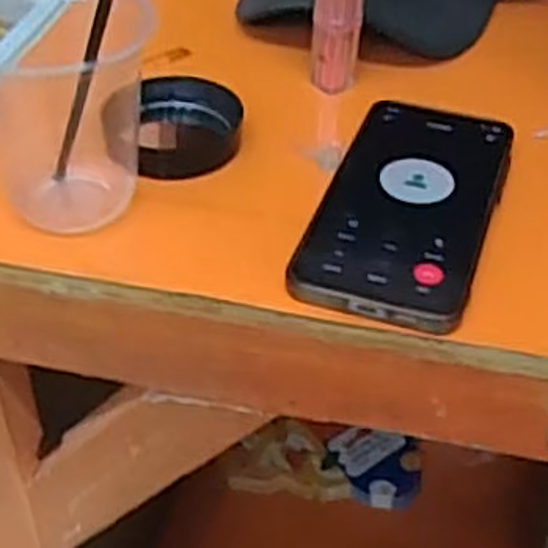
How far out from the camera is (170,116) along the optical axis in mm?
502

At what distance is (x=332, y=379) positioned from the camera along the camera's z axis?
433mm

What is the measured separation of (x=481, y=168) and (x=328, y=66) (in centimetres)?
11.6

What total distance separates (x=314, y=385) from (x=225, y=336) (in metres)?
0.05

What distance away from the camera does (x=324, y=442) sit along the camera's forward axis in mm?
1137

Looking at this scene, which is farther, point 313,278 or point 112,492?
point 112,492

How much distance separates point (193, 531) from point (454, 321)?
2.632 feet

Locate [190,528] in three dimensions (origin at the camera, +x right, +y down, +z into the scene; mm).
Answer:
(-98, 300, 1135)

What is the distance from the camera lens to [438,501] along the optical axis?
1079mm

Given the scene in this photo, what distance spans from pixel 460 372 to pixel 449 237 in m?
0.06

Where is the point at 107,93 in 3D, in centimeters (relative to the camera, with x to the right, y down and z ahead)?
(-8.5, -9.2, 48.2)

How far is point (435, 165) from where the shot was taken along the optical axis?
0.48 m

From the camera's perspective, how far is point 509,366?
40.8 centimetres

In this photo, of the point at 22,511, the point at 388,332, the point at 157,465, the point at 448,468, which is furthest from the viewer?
the point at 448,468

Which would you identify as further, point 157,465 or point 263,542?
point 263,542

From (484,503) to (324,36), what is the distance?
68.4 cm

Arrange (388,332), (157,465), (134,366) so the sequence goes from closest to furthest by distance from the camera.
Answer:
(388,332), (134,366), (157,465)

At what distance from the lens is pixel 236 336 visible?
427mm

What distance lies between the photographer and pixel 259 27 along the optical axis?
0.60 metres

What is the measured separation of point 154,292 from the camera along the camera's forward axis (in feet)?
1.40

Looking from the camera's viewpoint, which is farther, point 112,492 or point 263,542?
point 263,542

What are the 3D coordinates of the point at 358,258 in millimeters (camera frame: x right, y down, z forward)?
(38, -7, 427)

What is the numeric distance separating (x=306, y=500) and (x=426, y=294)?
762 mm
